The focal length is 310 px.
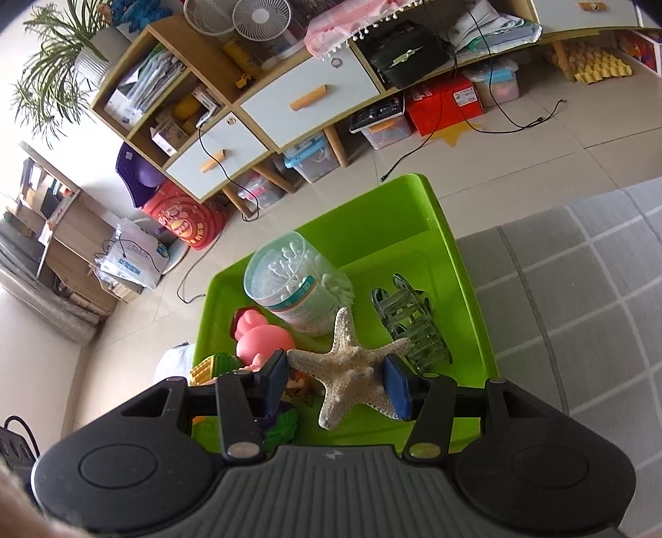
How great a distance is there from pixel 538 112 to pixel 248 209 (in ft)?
3.589

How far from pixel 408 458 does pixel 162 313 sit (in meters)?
1.485

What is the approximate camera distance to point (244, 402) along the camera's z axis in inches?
3.05

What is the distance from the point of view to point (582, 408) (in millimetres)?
135

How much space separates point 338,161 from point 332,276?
86.6cm

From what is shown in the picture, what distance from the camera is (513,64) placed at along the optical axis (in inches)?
24.46

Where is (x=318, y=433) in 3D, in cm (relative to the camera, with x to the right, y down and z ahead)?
(-1.2, 11.5, 22.5)

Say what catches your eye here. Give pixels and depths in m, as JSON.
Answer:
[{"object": "starfish", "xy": [349, 370], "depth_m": 0.132}, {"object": "soft-looking pink toy", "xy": [265, 341], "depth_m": 0.247}]

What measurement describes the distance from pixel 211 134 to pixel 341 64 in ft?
1.483

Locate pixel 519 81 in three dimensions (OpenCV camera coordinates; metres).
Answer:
(0.638, -0.706, 0.733)

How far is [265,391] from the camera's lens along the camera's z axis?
3.77 inches

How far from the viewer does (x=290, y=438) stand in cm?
22.1

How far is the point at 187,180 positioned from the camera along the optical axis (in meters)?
0.973

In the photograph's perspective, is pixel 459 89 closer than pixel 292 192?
Yes

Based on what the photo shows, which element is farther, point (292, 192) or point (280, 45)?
point (292, 192)

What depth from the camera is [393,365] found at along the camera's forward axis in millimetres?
115

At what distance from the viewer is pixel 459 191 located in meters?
0.687
